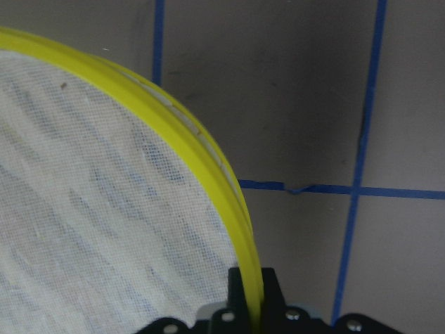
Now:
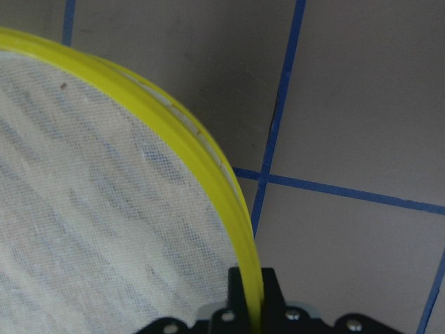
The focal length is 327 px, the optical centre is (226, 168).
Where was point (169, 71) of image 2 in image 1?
[256, 100]
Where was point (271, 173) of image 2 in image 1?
[362, 186]
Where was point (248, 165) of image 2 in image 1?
[340, 181]
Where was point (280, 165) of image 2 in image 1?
[371, 177]
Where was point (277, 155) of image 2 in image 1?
[367, 168]
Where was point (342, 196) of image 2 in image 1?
[432, 200]
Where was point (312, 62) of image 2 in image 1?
[395, 76]
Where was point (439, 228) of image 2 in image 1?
out of view
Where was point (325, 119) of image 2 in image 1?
[412, 128]
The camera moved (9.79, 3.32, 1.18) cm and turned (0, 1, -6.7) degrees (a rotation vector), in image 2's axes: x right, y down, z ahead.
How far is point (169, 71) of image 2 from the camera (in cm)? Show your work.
Same point in image 1: (256, 100)
Lens distortion: small
Without the rotation = (256, 100) rotated by (0, -1, 6.7) degrees = (258, 104)
Parallax in x = 258 - 169 = 89 px
Pixels from centre = 258 - 226 = 32 px
Depth = (focal length * move right - pixels from centre * move ahead) / parallax = (327 * 9.79 - 32 * 1.18) / 89 = (3201.33 - 37.76) / 89 = 3163.57 / 89 = 35.5 cm
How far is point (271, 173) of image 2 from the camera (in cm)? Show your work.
Same point in image 1: (362, 186)
Lens distortion: small
Without the rotation = (362, 186) rotated by (0, -1, 6.7) degrees = (352, 201)
Parallax in x = 352 - 271 = 81 px
Pixels from centre = 352 - 226 = 126 px
Depth = (focal length * move right - pixels from centre * move ahead) / parallax = (327 * 9.79 - 126 * 1.18) / 81 = (3201.33 - 148.68) / 81 = 3052.65 / 81 = 37.7 cm
